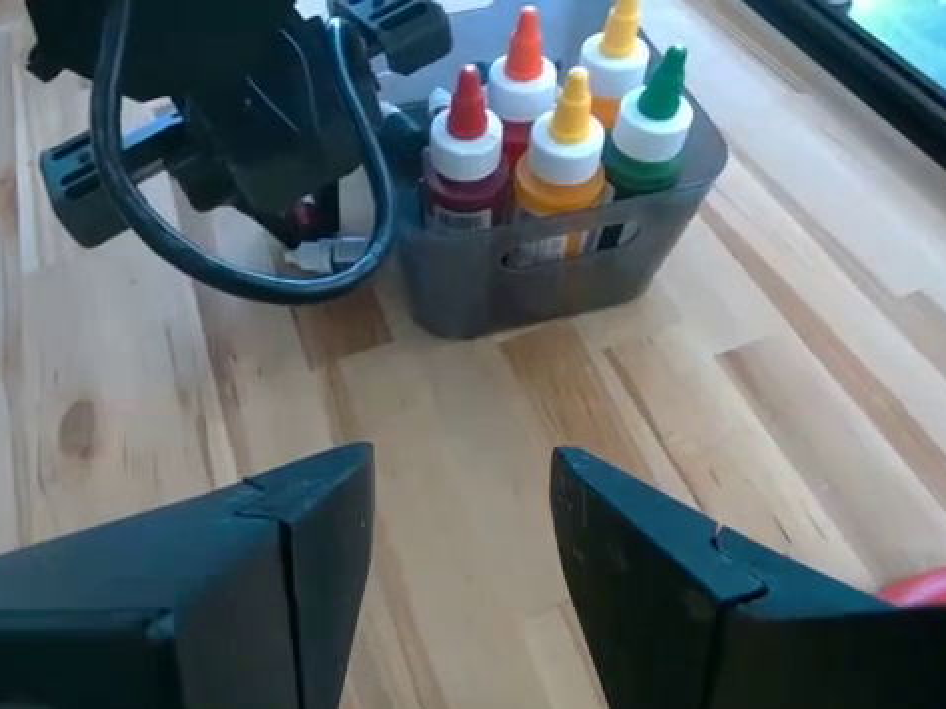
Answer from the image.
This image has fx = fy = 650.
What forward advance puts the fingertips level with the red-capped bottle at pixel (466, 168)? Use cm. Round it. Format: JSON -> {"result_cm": 15}
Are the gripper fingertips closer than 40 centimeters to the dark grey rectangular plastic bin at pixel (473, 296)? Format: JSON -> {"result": true}
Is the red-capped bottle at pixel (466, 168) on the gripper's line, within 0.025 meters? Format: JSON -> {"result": false}
